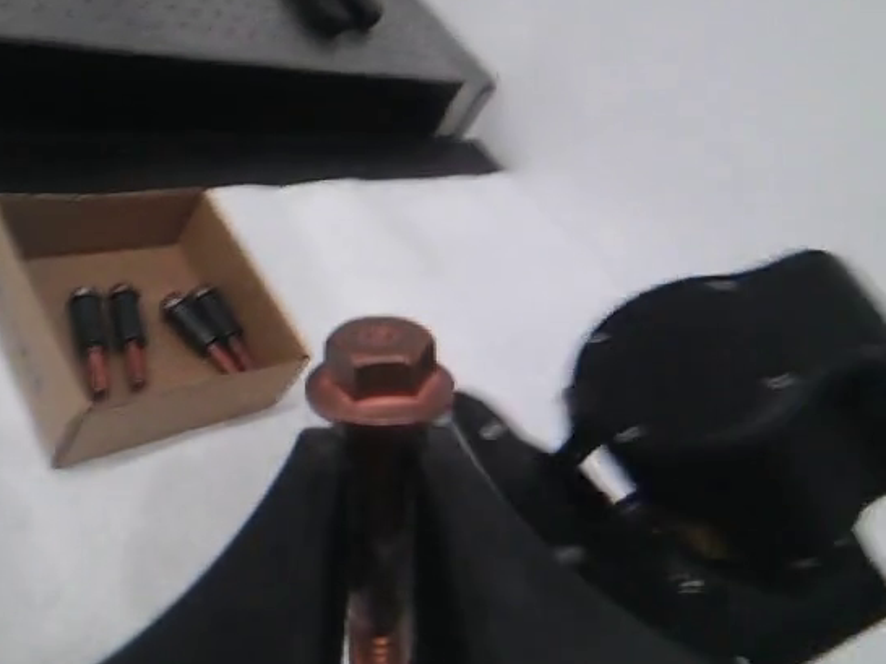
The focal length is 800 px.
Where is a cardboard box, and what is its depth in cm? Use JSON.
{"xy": [44, 247], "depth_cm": 49.2}
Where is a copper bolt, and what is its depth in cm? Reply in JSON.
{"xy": [378, 385], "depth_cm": 10.0}
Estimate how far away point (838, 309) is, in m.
0.197
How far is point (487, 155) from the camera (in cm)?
91.9
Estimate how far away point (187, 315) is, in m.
0.496
